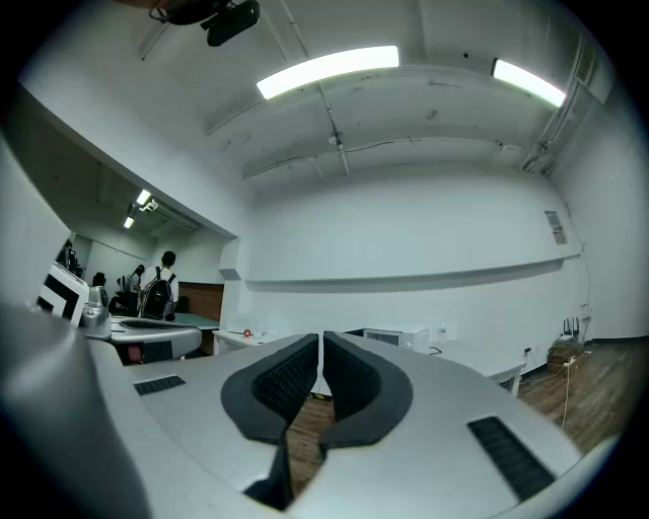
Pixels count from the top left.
Checking: how far is the spot at <344, 292> from my camera right now? Roughly is fine. Use a full sentence.
Answer: The estimated depth of the spot at <344, 292> from the camera is 1.8 m.
Report the point-to-point distance between the microwave at pixel <398, 336> and the spot at <344, 292>. Roughly is fine. Use a full sentence.
Answer: The estimated distance from the spot at <344, 292> to the microwave at pixel <398, 336> is 0.9 m.
Identify whichever of the microwave at pixel <398, 336> and the spot at <359, 274> lies farther from the camera. Use a full sentence.
Answer: Of the two, the microwave at pixel <398, 336> and the spot at <359, 274>, the farther is the spot at <359, 274>.
How far are the spot at <305, 189> and the spot at <212, 131> from each other? Roughly is fine. Use a full sentence.
Answer: The segment joining the spot at <305, 189> and the spot at <212, 131> has a length of 1.7 m.
What is the distance between the spot at <321, 224> and the spot at <270, 276>, measured point to point? Roughly is fine. Use a full sentence.
Answer: The spot at <270, 276> lies at a distance from the spot at <321, 224> of about 1.0 m.
From the viewpoint of this shot, is the spot at <361, 243> under 4 m away?
Answer: Yes.
Tell me if the spot at <270, 276> is beyond 1 m from the camera.
Answer: Yes.
I'd like to know the distance between the spot at <359, 274> and the spot at <361, 243>. Roughly is fine. Use a full sentence.
Answer: The vector from the spot at <359, 274> to the spot at <361, 243> has a length of 0.4 m.
